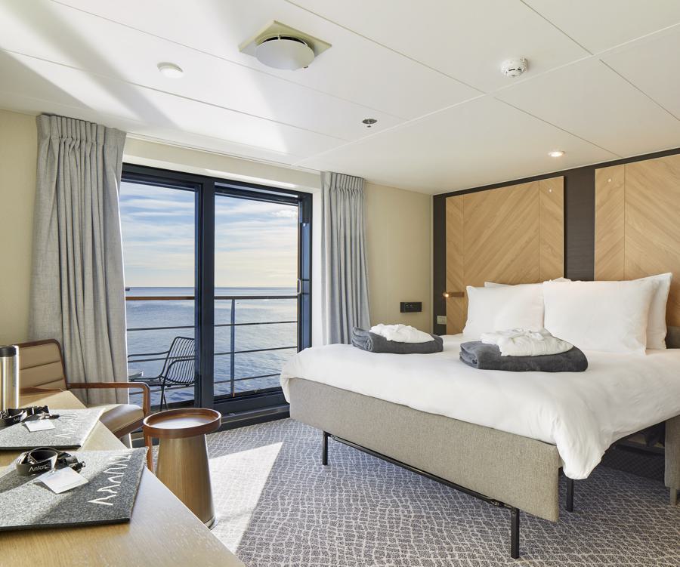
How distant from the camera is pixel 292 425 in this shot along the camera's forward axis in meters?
4.18

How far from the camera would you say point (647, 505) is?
268 centimetres

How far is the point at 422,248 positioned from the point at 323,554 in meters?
3.75

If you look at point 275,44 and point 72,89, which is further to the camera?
point 72,89

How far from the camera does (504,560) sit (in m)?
2.12

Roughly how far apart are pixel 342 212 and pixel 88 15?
9.50 ft

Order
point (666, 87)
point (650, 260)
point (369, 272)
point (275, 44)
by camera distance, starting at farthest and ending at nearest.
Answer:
point (369, 272) > point (650, 260) > point (666, 87) > point (275, 44)

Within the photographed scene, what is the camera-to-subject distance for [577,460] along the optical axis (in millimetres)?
1902

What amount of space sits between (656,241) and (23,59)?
433cm

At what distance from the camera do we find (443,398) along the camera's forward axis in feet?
7.91

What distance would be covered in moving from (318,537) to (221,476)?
0.98 m

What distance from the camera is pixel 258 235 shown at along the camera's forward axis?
25.3 feet

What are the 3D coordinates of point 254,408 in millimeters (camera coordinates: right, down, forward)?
(-802, 1173, 4387)

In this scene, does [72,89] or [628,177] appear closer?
[72,89]

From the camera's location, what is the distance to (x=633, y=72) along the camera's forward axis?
2.38 metres

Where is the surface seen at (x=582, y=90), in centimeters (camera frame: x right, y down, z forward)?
(133, -106, 258)

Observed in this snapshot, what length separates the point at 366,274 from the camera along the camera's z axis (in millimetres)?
4719

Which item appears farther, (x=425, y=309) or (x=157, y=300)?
(x=425, y=309)

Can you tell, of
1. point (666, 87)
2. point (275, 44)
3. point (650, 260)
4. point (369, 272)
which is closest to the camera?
point (275, 44)

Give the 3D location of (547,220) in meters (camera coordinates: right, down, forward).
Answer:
(1.93, -0.59, 4.36)

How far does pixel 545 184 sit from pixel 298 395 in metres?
2.99

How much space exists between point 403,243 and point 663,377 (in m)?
2.96

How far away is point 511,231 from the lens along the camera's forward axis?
4645mm
